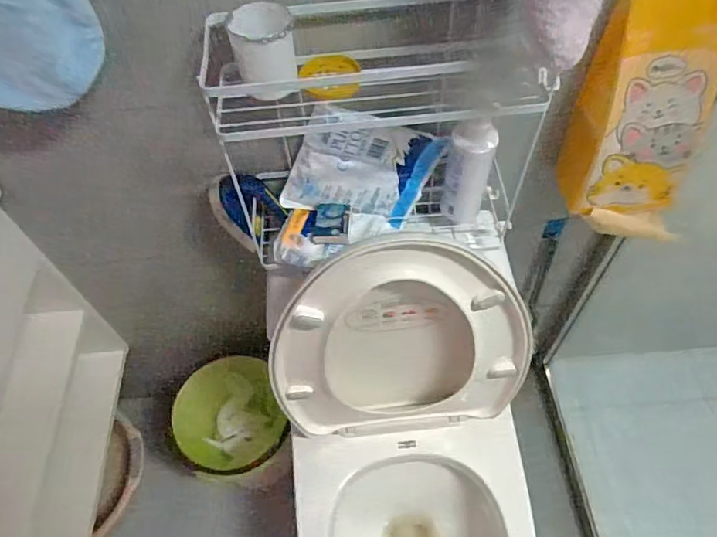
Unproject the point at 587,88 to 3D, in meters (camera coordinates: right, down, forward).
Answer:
(0.282, -0.222, 0.652)

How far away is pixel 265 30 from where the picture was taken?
20.34 inches

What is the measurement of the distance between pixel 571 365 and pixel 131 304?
1.01 metres

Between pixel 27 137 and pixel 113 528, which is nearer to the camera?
pixel 27 137

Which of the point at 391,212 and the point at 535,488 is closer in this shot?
the point at 391,212

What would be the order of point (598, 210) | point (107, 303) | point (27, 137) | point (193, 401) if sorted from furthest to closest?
point (193, 401)
point (107, 303)
point (27, 137)
point (598, 210)

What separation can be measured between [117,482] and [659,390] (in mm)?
1262

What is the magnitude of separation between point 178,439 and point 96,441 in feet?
0.66

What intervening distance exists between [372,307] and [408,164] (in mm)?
206

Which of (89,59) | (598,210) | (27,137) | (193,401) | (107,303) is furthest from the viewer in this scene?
(193,401)

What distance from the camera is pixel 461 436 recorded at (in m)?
0.90

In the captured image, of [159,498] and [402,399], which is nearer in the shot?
[402,399]

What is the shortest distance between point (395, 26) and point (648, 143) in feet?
1.11

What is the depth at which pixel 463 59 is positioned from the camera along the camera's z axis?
0.59m

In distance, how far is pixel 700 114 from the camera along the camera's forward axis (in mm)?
623

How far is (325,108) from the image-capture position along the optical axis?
2.128 feet

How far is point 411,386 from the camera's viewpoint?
0.88 metres

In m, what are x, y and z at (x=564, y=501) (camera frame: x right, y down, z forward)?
(0.473, 0.536, 1.238)

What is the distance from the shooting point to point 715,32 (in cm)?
57.2

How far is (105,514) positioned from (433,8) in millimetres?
1208

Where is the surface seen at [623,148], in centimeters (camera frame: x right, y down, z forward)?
(32.5, -14.7, 65.0)

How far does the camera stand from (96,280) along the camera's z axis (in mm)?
1029

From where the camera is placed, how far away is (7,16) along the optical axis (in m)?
0.49
